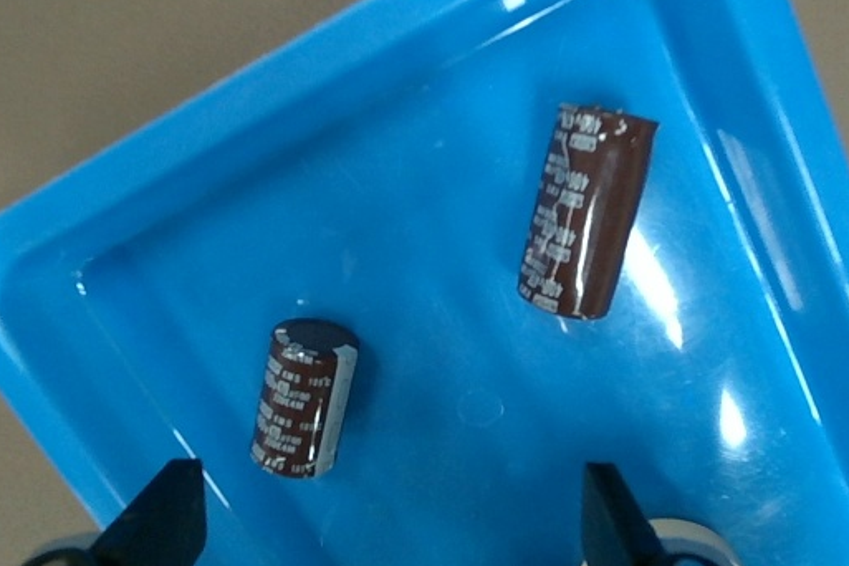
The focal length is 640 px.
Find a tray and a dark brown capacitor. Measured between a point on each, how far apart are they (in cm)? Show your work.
Tray: at (350, 181), depth ≈ 21.2 cm
Dark brown capacitor: at (313, 354), depth ≈ 19.8 cm
Gap in the image plane ≈ 5.6 cm
Depth gap = 21.2 − 19.8 = 1.4 cm
Total distance = √(gap in the image plane² + depth gap²) = √(5.6² + 1.4²) = 5.8 cm
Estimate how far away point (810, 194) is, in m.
0.179
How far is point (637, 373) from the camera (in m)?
0.226
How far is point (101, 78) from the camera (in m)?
0.208
